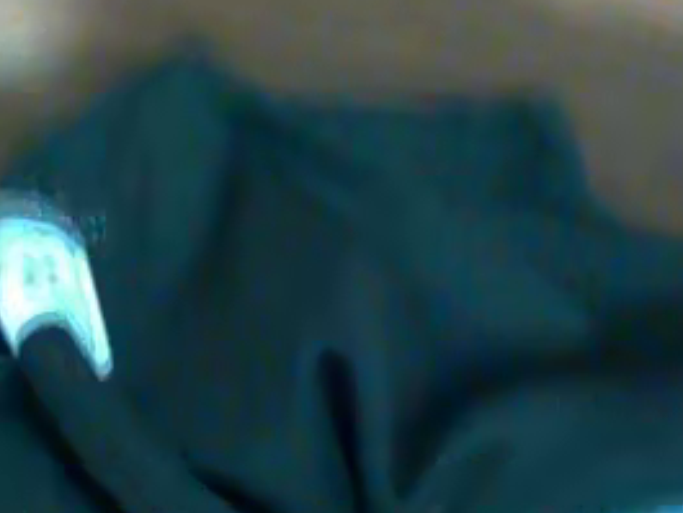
Give the depth of the spot at pixel <50, 58> relative to the camera.
~199 millimeters
Range to the spot at pixel <506, 3>?
~220 millimeters
is the camera less than 90 millimeters away from the spot at pixel <380, 16>
no
For this image, determine the depth of the spot at pixel <563, 6>.
~224 millimeters
